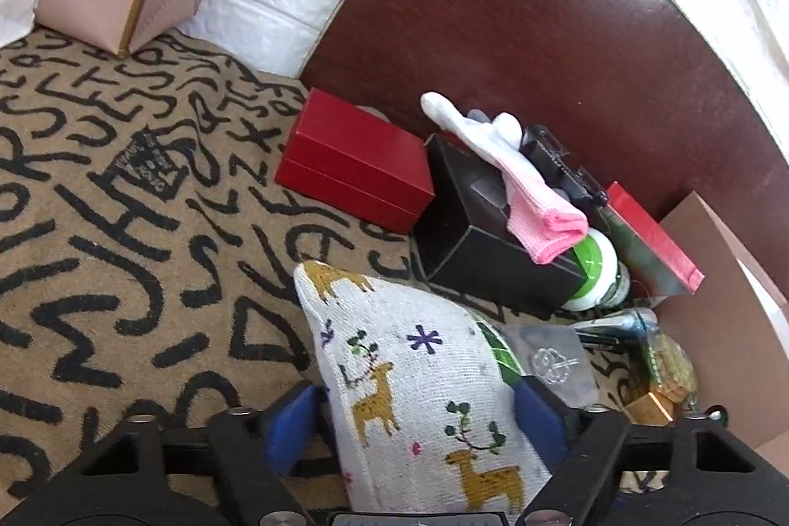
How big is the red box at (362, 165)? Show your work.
Actual span ≈ 8.3 cm
Opposite edges: (290, 133), (433, 197)
Apparent span = √((433 − 290)² + (197 − 133)²) = 157 px
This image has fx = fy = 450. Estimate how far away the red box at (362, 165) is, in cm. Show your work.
Depth = focal length × actual span ÷ apparent span = 450 × 8.3 ÷ 157 = 23.8 cm
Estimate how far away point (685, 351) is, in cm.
30.9
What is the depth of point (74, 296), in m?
0.126
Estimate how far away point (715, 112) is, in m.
0.348
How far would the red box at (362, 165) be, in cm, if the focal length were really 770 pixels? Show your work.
Depth = focal length × actual span ÷ apparent span = 770 × 8.3 ÷ 157 = 40.7 cm
